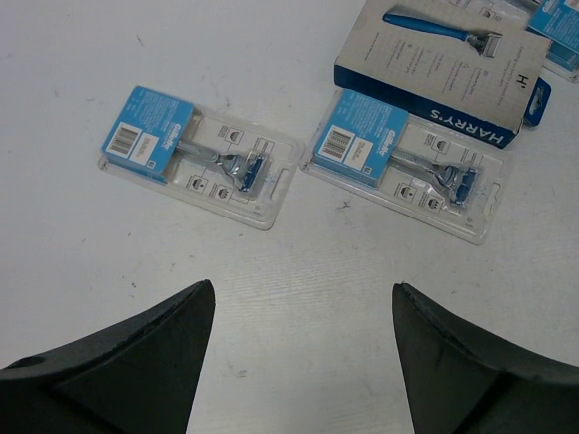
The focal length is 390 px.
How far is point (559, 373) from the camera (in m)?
0.07
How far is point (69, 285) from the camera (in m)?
0.37
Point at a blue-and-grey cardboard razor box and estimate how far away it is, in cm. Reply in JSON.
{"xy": [462, 70], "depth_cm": 37.7}
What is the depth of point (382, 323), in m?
0.36
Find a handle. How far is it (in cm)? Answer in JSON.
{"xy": [409, 22], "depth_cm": 39.1}
